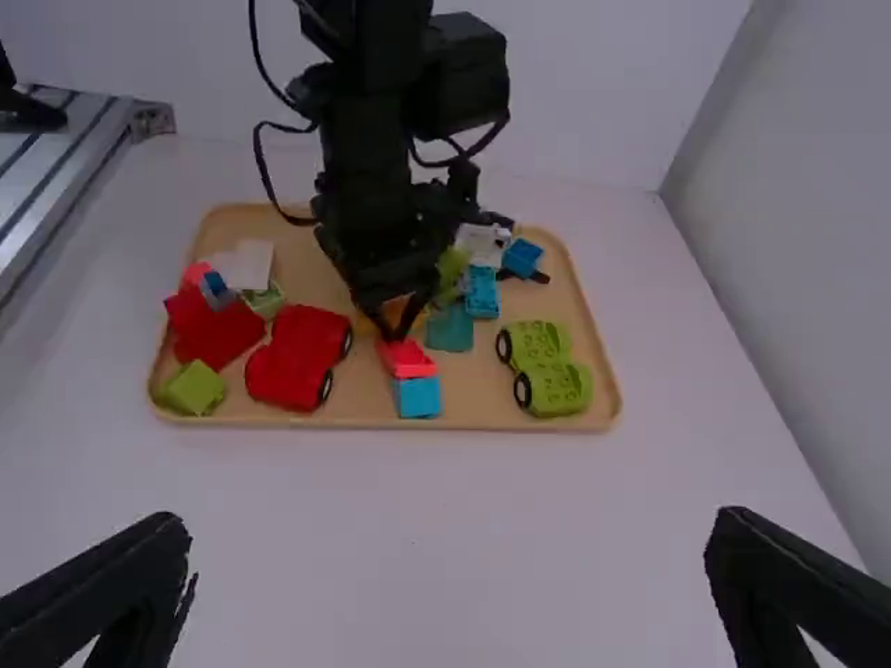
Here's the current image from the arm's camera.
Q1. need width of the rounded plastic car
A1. 56 millimeters

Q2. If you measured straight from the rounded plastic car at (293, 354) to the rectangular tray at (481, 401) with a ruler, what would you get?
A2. 155 millimeters

